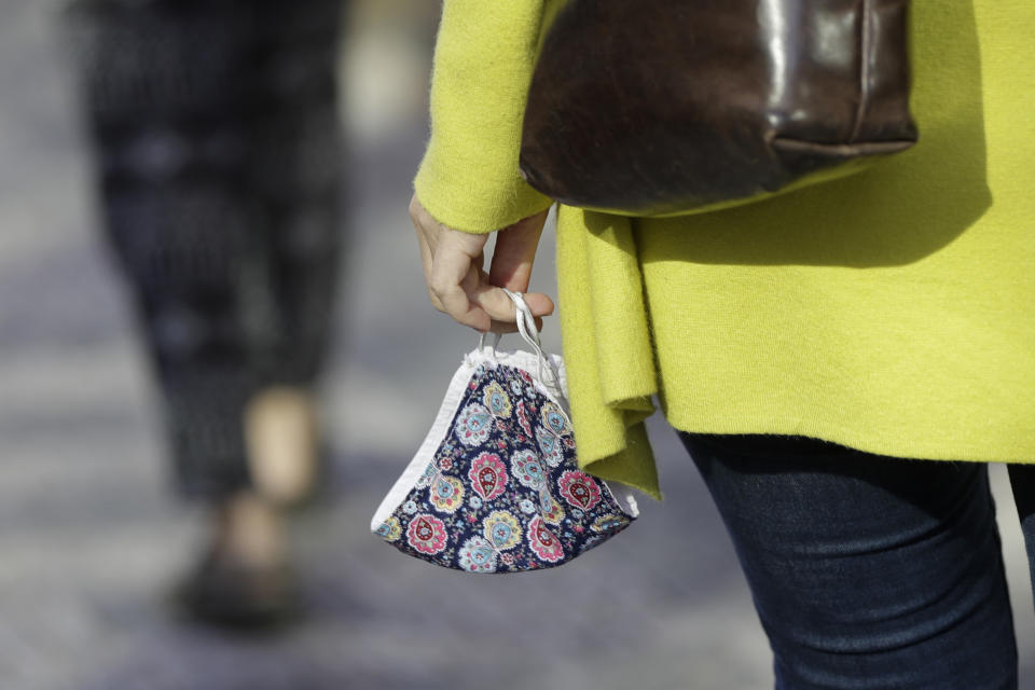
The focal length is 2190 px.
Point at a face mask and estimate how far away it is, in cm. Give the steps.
Location: (500, 471)
Edge pixels: (472, 570), (530, 312)
Apparent size = √((530 - 472)² + (570 - 312)²) = 264 px
Real size ≈ 13.2 cm
Depth = focal length × real size / apparent size = 2190 × 13.2 / 264 = 109.5 cm
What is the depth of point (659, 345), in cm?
98.1
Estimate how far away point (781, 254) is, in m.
0.945
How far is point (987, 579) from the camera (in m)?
1.025
